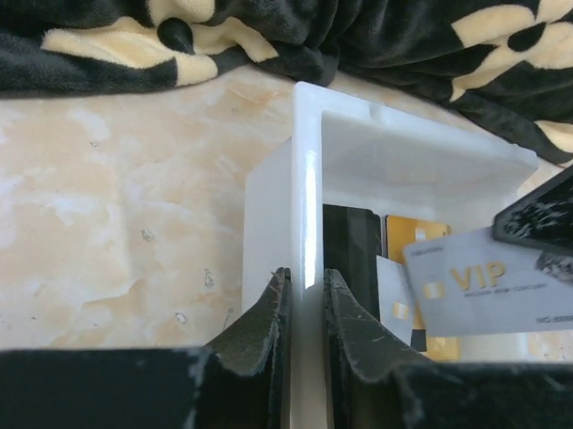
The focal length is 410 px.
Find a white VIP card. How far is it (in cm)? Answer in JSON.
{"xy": [491, 287], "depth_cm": 19.5}
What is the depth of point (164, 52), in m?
0.258
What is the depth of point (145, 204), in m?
0.217
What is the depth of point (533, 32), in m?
0.364
